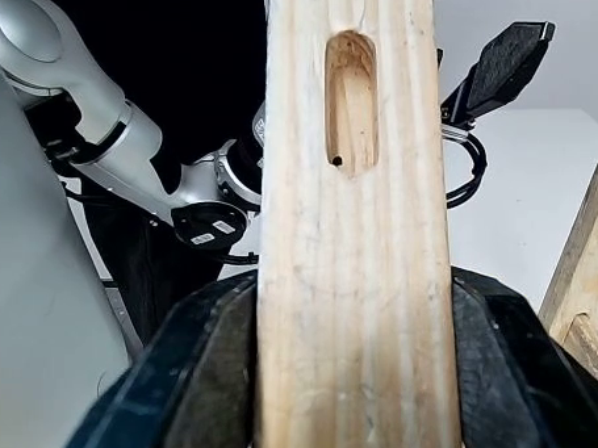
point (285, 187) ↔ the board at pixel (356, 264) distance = 2.3 cm
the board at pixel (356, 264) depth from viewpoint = 7.9 cm
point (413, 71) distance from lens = 9.4 cm
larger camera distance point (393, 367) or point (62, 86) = Point (62, 86)
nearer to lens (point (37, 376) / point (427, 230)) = Point (427, 230)
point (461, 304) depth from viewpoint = 7.3 cm
